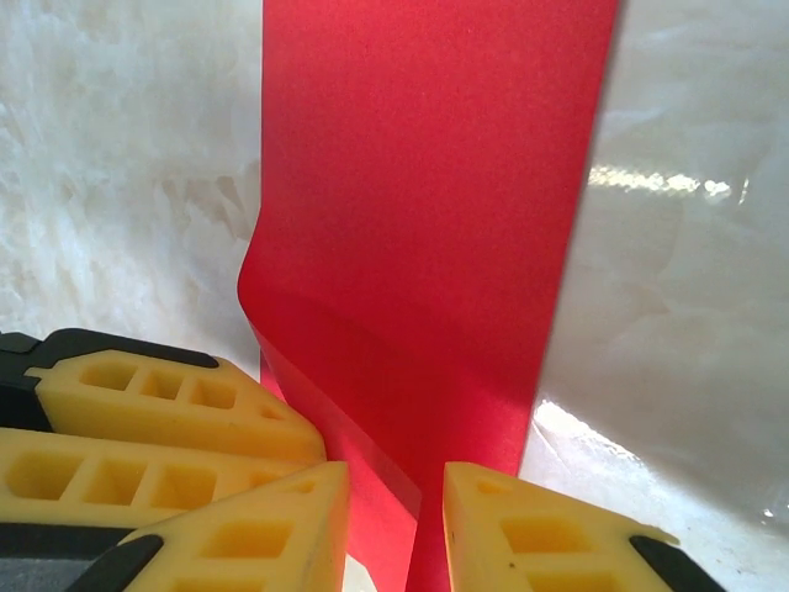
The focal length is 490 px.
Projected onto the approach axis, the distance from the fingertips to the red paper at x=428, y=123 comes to 5 centimeters.
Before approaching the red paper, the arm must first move 1 centimeter to the right and 6 centimeters up.
